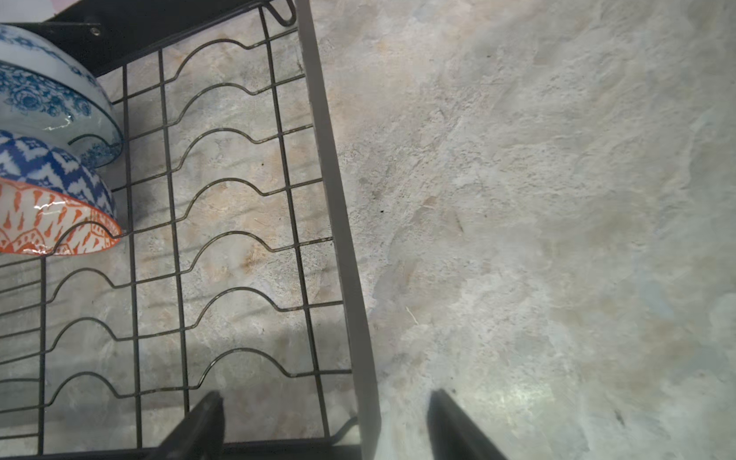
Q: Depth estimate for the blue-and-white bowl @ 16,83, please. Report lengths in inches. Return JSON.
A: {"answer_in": 6.1}
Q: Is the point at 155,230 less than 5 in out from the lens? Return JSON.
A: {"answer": false}
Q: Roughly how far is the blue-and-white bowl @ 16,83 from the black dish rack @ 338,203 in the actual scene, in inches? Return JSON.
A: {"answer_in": 8.3}
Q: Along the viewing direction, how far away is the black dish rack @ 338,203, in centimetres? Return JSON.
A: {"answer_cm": 20.5}
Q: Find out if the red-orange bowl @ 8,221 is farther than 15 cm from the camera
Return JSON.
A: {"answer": true}
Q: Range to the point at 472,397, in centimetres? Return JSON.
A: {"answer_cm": 17.7}
